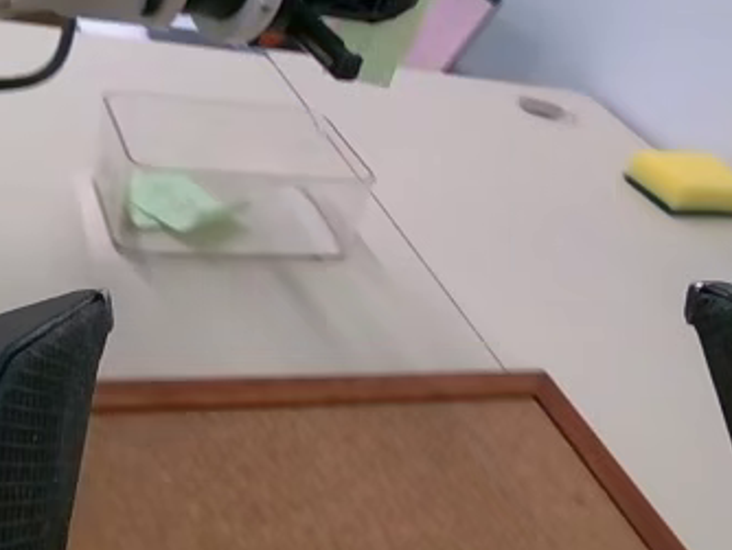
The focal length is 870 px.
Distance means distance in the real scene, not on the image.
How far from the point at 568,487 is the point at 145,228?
251 mm

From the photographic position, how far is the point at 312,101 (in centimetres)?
69.2

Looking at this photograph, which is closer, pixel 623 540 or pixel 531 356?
pixel 623 540

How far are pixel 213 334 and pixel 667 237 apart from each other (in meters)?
0.411

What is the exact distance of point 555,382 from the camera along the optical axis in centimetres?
44.5

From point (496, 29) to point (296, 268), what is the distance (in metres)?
0.639

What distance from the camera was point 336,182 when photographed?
50.7 centimetres

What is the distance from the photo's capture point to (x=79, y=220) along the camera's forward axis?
0.457 metres

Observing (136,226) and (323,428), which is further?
(136,226)

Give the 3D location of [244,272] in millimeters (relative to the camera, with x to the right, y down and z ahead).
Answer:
(-66, -1, 464)

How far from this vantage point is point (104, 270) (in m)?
0.428

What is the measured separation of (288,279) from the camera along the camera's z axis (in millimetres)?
471

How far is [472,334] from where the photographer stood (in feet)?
1.577

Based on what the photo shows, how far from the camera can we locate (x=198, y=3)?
0.336m

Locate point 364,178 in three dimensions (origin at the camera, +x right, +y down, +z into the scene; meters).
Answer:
(-0.001, -0.056, 0.498)

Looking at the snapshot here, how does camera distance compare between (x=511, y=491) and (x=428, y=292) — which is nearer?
(x=511, y=491)

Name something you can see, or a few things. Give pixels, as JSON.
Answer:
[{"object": "clear box", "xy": [229, 169]}]

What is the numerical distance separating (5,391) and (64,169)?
45.5cm
